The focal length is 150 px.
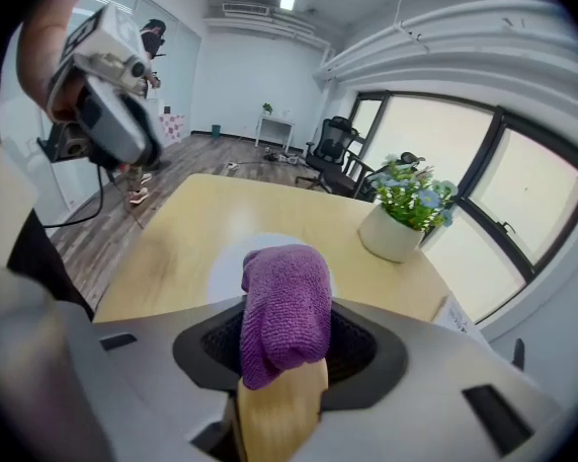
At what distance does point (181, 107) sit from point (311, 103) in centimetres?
300.5

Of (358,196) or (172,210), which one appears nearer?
(172,210)

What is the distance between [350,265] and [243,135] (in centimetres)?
425.3

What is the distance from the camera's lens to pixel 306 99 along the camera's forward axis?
2.93 m

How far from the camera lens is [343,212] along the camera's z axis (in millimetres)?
379

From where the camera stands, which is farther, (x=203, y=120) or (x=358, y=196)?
(x=203, y=120)

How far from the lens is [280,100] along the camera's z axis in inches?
115.16

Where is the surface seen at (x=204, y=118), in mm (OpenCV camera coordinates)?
(-2115, -2803, 2988)

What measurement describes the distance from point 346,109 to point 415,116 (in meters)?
1.63

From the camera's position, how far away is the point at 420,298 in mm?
211

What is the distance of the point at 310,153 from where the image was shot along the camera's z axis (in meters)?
2.15

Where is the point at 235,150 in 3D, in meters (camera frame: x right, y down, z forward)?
(-1.123, -1.671, 2.858)

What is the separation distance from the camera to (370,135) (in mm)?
2017

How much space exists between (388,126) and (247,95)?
3109 millimetres

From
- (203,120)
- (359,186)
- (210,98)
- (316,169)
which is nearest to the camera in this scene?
(359,186)

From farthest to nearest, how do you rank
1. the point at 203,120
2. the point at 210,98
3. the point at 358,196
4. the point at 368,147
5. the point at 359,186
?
the point at 203,120 → the point at 210,98 → the point at 368,147 → the point at 358,196 → the point at 359,186

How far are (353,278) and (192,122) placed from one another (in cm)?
472.0

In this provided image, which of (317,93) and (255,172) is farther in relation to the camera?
(317,93)

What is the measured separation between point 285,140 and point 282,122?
24.59 inches

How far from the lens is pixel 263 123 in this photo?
127.87 inches

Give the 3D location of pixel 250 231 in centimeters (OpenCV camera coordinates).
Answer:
(-6.2, 0.1, 24.2)

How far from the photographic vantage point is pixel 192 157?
7.139 feet

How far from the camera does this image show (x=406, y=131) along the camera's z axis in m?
1.44
